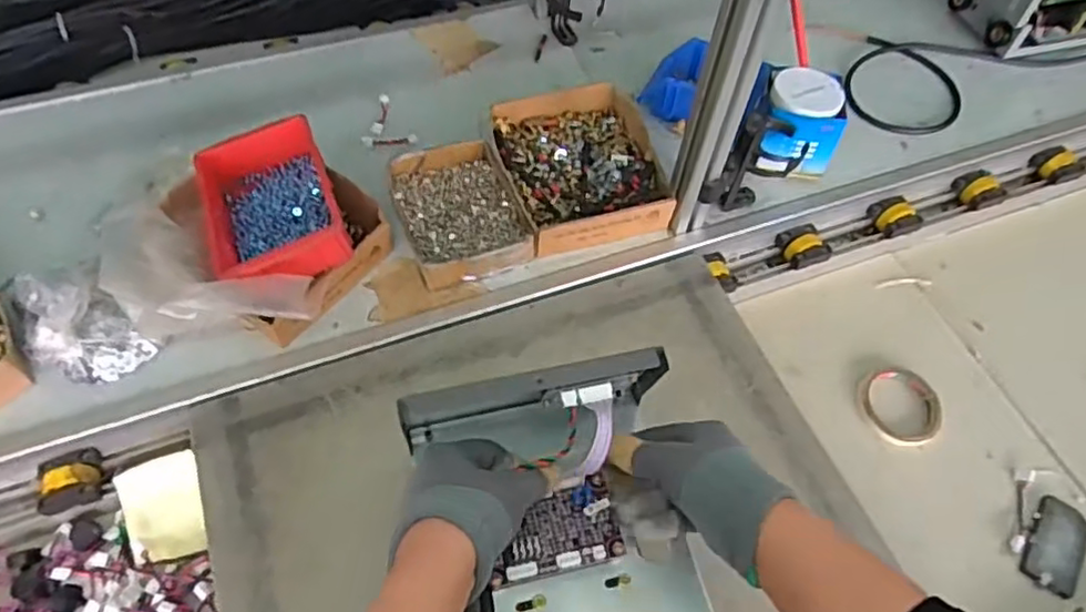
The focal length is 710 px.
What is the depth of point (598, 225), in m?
0.891
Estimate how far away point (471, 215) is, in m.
0.843
